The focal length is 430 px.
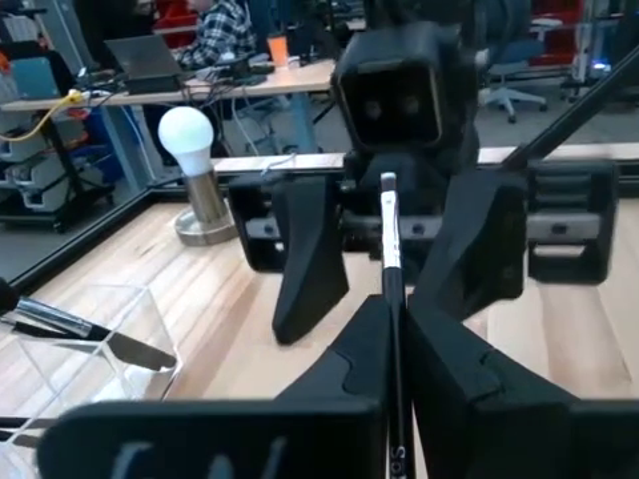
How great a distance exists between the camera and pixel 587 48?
316.5 centimetres

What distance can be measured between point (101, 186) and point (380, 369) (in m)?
3.22

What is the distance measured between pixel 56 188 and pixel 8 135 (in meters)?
0.37

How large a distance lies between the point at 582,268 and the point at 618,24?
364.2 cm

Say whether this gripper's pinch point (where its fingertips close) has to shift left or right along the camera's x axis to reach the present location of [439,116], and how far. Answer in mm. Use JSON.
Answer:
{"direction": "right", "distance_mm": 34}

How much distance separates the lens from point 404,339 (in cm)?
9.8

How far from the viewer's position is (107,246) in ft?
1.87

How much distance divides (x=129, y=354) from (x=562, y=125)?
18.41 inches

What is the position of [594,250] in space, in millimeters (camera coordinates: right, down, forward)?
(119, 5, 175)

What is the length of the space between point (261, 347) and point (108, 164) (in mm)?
3058

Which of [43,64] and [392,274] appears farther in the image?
[43,64]

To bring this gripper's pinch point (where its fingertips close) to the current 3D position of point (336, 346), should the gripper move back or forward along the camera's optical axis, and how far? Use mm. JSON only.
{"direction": "back", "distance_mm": 31}

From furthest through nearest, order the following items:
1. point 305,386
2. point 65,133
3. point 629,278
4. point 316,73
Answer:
1. point 65,133
2. point 316,73
3. point 629,278
4. point 305,386

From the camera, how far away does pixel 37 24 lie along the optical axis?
2.42 metres

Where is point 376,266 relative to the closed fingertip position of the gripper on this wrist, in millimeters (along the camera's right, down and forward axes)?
(37, 7, 321)

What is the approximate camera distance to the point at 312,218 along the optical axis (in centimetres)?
18.9

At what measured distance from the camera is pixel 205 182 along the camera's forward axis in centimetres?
52.6

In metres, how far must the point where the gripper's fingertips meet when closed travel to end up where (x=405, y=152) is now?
0.12

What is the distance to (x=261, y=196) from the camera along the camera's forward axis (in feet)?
0.77

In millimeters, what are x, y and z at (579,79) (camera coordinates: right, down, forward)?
(2107, -1302, 3295)

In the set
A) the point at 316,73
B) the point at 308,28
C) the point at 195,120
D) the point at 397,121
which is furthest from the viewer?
the point at 308,28

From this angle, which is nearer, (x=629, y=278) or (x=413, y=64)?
(x=413, y=64)

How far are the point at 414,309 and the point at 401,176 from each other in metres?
0.12

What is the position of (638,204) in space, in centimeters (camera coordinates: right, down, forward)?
(35.3, -3.9, 44.3)

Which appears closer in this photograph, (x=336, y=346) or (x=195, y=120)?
(x=336, y=346)

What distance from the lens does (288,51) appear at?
2134 mm

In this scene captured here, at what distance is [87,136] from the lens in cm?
294.8
